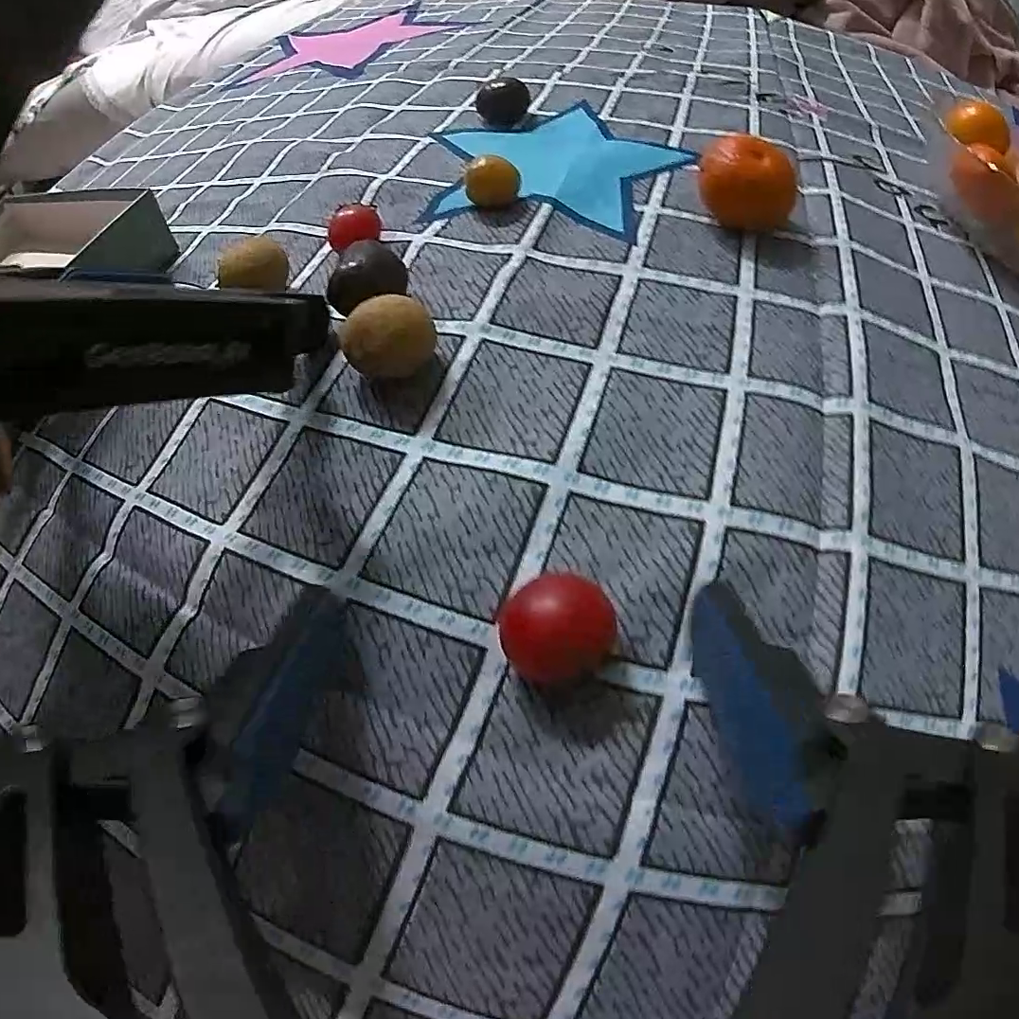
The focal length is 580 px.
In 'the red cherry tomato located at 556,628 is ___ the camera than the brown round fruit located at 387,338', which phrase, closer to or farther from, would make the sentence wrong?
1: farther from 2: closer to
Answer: 1
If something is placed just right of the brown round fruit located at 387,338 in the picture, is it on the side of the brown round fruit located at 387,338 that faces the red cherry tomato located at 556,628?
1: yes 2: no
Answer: 1
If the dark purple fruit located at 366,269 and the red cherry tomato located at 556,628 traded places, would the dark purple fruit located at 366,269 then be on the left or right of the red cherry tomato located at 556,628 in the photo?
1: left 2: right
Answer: 2
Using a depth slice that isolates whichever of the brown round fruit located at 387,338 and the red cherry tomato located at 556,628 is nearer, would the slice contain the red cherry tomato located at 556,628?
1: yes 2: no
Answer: 1
